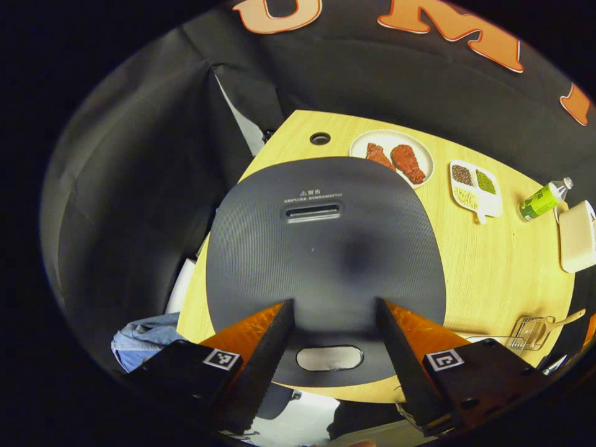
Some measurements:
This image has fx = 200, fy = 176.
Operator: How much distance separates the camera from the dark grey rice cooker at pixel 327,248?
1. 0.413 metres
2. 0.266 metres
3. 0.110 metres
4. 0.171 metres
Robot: 4. 0.171 metres
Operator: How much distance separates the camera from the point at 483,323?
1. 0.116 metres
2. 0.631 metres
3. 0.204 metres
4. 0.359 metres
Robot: 3. 0.204 metres
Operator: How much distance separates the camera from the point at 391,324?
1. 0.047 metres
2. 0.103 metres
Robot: 2. 0.103 metres
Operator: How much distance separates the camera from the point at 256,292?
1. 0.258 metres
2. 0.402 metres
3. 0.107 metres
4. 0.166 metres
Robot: 4. 0.166 metres
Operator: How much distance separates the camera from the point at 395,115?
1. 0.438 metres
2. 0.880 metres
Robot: 1. 0.438 metres
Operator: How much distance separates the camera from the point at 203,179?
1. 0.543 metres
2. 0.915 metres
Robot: 2. 0.915 metres
